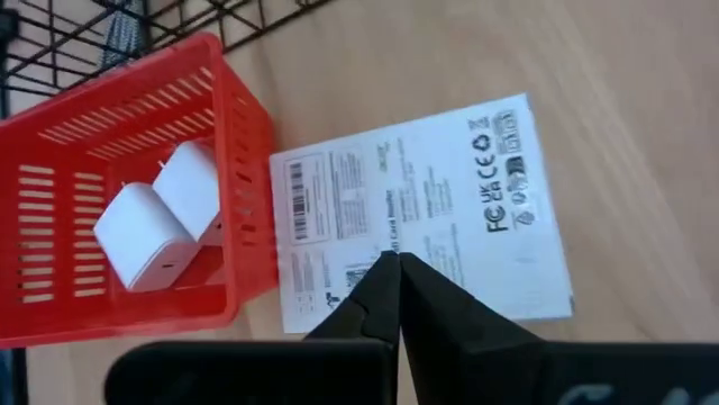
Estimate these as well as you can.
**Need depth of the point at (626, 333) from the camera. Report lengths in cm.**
It's roughly 13.0cm from the lens.

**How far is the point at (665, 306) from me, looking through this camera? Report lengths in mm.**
Its depth is about 128mm.

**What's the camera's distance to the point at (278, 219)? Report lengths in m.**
Estimated at 0.184m.

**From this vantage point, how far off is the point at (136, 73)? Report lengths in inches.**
Around 6.2in.

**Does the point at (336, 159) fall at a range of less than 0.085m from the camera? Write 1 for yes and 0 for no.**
0

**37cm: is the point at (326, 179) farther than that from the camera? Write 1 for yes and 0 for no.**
0

